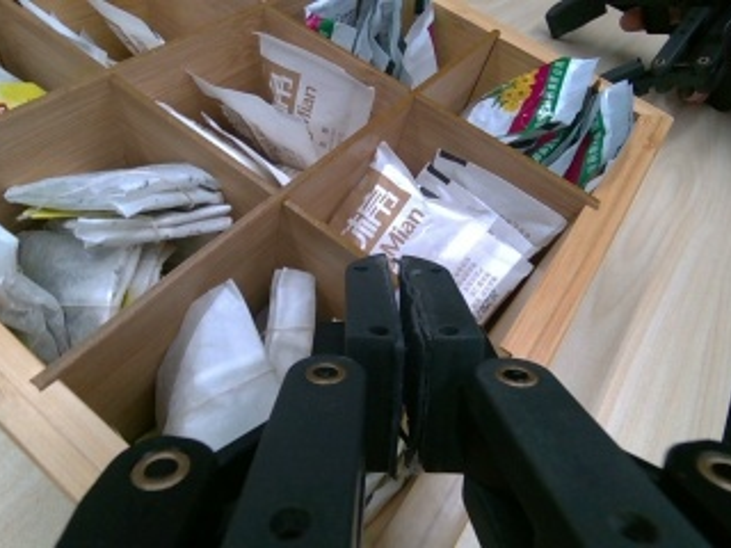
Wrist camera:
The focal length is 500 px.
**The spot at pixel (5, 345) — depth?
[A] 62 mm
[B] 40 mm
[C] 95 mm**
C

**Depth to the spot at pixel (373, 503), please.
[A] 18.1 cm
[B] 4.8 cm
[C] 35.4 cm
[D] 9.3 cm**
D

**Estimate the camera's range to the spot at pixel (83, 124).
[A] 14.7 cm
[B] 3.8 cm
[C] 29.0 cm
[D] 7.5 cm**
A

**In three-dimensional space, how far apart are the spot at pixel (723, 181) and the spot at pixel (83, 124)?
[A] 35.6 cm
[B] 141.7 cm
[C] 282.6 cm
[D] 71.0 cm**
A

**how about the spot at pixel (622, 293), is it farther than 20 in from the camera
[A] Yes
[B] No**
B

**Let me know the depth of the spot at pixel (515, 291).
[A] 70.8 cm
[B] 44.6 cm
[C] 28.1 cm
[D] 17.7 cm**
D

